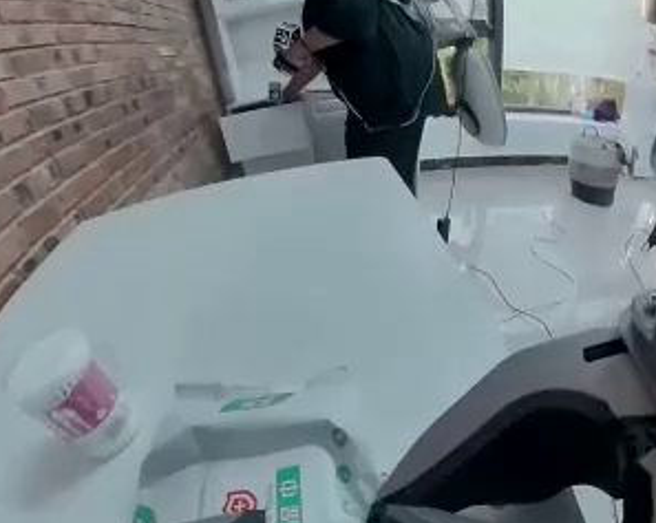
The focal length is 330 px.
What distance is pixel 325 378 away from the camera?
0.17 metres

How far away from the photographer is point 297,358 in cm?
22.2

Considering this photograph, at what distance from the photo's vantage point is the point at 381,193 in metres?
0.45

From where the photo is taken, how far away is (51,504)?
0.448 ft

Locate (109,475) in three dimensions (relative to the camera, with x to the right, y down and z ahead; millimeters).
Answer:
(-139, 125, 154)

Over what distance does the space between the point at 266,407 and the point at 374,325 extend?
0.391 feet

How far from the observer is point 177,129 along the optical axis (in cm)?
132.8

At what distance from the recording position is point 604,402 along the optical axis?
75mm

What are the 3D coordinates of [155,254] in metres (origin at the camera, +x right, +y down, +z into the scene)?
(-0.215, -0.016, 0.399)

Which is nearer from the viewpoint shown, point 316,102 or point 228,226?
point 228,226

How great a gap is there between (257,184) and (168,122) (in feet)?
3.10

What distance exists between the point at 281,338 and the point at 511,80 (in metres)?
3.30

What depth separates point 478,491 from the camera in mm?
97

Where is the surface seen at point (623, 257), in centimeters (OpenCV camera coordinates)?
(176.0, -13.0, 166.0)

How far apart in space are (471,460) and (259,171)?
1.86 metres

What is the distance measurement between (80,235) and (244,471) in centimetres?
60.9

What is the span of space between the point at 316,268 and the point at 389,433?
0.593 feet

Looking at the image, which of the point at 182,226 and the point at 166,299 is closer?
the point at 166,299

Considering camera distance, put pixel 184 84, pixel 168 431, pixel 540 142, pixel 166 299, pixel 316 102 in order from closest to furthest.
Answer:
pixel 168 431, pixel 166 299, pixel 184 84, pixel 316 102, pixel 540 142

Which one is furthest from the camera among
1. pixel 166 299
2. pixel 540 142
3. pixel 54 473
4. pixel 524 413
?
pixel 540 142

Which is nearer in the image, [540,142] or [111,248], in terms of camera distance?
[111,248]

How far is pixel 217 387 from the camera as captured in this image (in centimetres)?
16.7

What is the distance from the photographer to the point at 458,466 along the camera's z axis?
0.301ft
